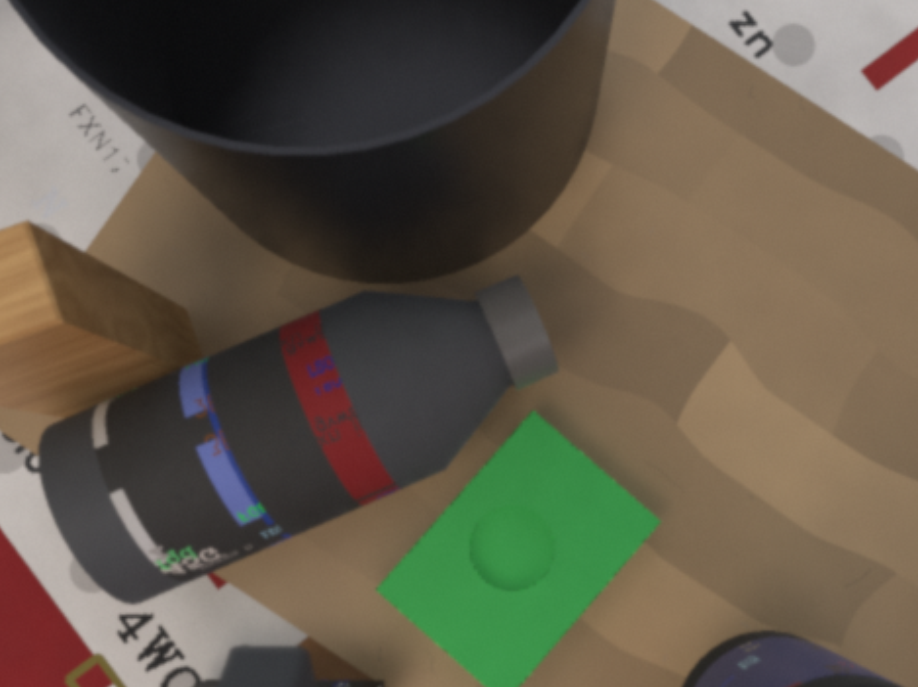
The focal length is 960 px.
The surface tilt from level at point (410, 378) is 30°.
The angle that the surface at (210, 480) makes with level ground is 17°.
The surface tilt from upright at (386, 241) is 0°.
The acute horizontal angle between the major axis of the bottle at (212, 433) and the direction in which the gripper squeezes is 24°.
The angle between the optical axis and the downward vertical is 10°.
